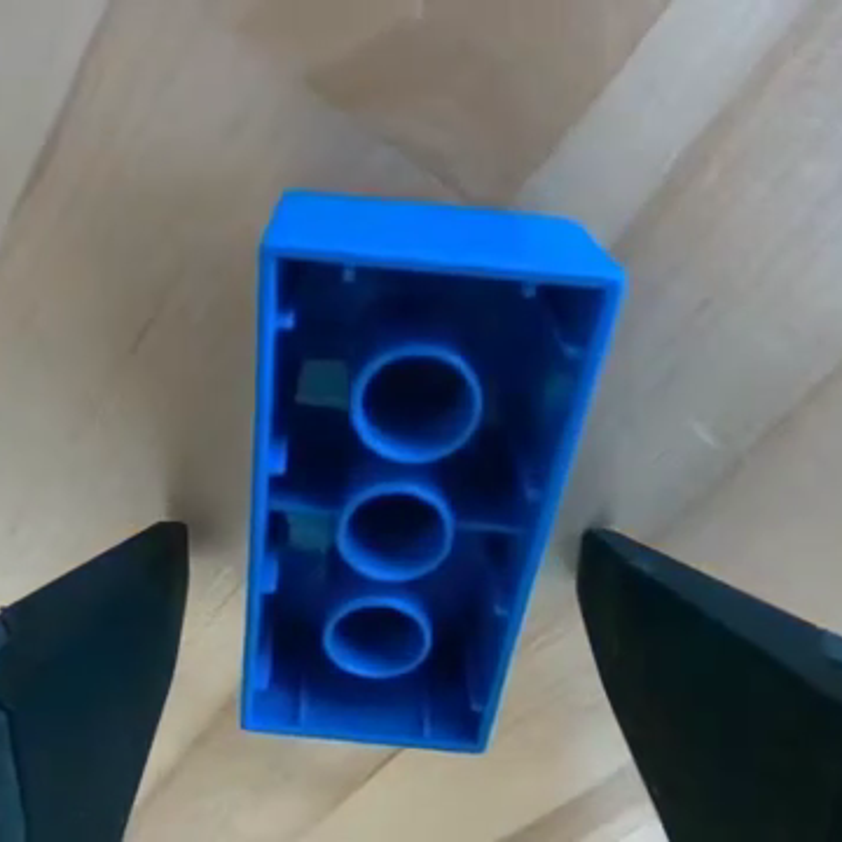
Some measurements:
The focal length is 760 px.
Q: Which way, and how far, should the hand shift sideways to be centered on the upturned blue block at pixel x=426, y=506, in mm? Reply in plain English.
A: 3 mm right, roughly.
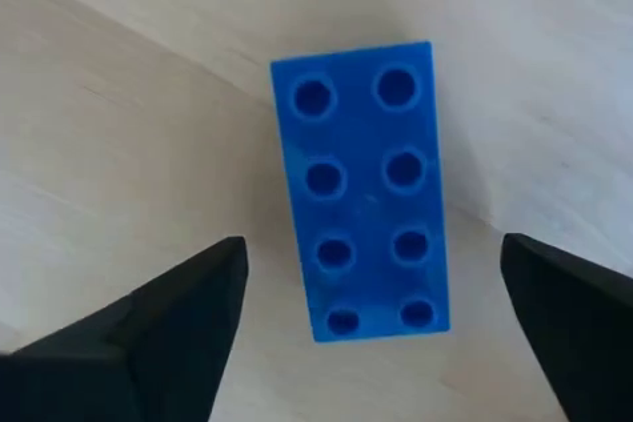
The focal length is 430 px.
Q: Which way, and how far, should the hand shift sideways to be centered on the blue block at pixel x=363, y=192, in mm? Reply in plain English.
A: 5 mm left, roughly.
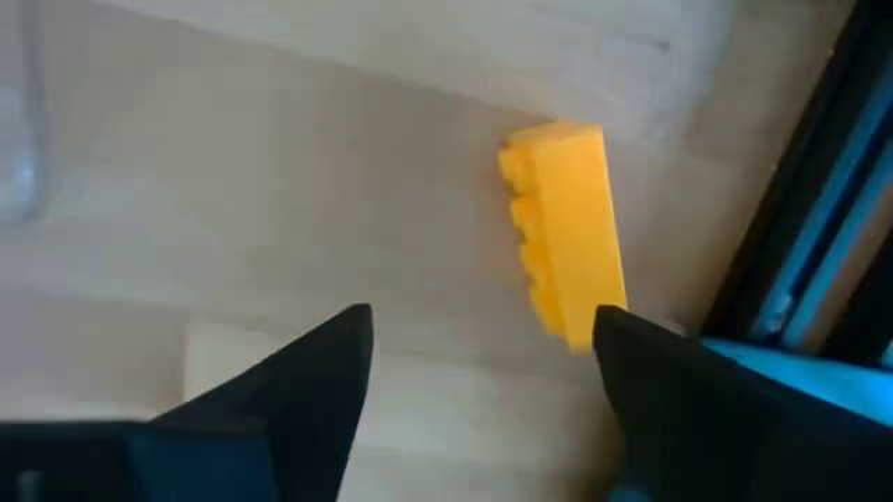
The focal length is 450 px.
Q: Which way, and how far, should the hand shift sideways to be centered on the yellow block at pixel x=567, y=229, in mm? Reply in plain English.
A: 24 mm right, roughly.
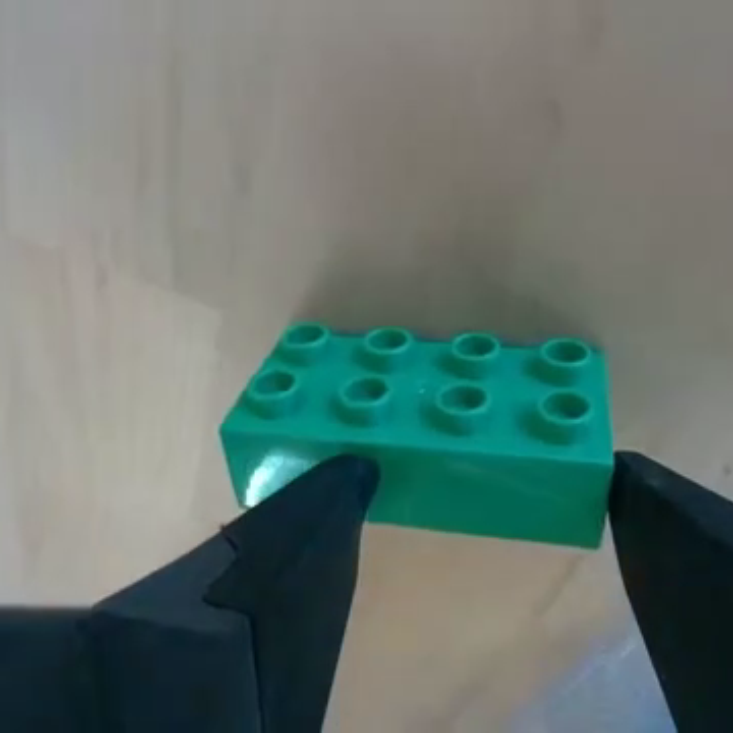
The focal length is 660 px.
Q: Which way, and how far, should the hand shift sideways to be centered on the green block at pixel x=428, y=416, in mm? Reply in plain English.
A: 9 mm left, roughly.
